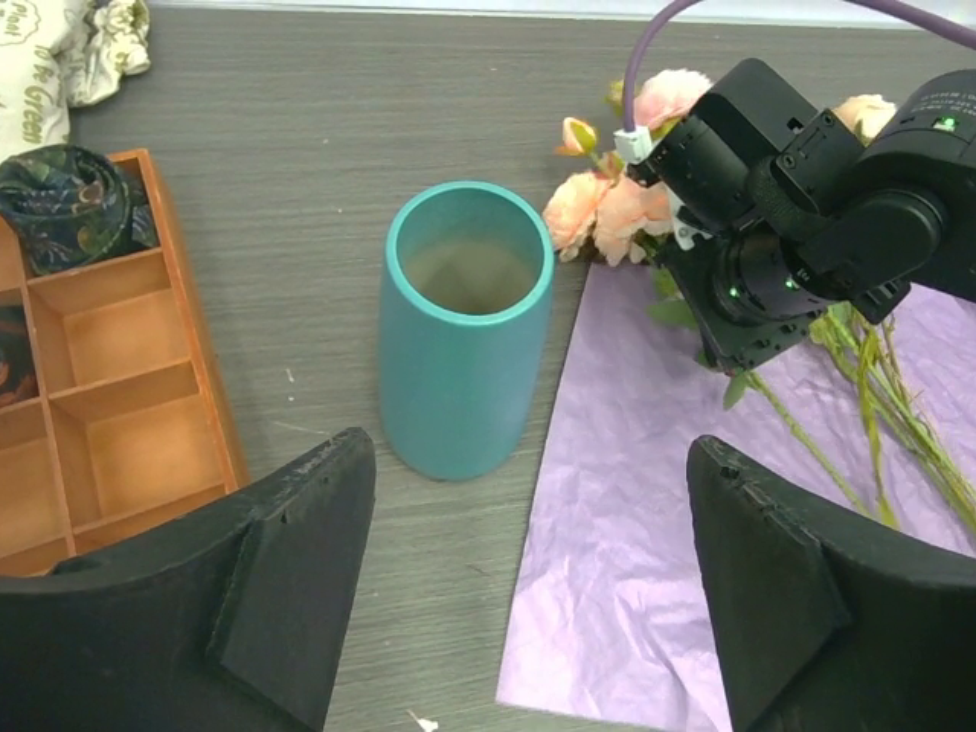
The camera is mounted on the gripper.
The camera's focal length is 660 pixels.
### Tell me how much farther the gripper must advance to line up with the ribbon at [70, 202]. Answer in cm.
25.9 centimeters

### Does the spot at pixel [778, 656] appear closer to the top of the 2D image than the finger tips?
no

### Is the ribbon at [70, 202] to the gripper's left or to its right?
left

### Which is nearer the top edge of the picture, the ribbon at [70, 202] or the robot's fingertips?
the ribbon at [70, 202]

